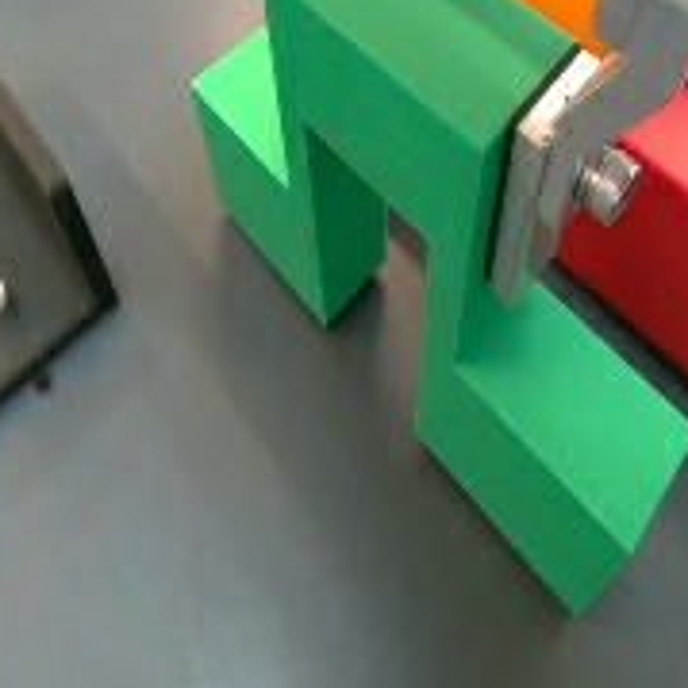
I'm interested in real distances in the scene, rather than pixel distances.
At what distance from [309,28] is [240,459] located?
105 mm

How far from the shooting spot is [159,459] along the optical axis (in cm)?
19.2

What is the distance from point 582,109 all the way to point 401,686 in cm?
12.2

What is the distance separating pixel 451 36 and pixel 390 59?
13mm

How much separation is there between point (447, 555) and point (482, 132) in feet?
0.348

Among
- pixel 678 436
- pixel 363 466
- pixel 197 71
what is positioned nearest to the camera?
pixel 678 436

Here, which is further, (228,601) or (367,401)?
(367,401)

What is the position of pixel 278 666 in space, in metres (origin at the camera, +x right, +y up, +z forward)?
(-0.017, -0.065, 0.168)

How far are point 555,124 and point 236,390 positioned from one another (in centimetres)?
13.0

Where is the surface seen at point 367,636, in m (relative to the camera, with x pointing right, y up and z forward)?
(0.007, -0.061, 0.170)

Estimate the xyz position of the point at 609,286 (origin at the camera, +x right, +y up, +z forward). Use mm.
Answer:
(92, 15, 201)

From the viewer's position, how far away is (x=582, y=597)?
15.7 centimetres

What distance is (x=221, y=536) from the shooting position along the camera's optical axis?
0.182 metres

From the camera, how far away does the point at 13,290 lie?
21.1 centimetres

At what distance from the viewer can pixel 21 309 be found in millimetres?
208

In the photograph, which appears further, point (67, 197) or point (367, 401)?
point (367, 401)

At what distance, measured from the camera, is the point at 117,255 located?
224 millimetres

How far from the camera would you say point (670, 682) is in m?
0.163

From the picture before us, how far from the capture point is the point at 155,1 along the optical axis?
283 mm

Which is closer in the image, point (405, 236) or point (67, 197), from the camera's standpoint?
point (67, 197)

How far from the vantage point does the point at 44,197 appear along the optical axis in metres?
0.179

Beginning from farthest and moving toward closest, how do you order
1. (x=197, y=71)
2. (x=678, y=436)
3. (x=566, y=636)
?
1. (x=197, y=71)
2. (x=566, y=636)
3. (x=678, y=436)

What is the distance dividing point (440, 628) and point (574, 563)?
0.041 meters
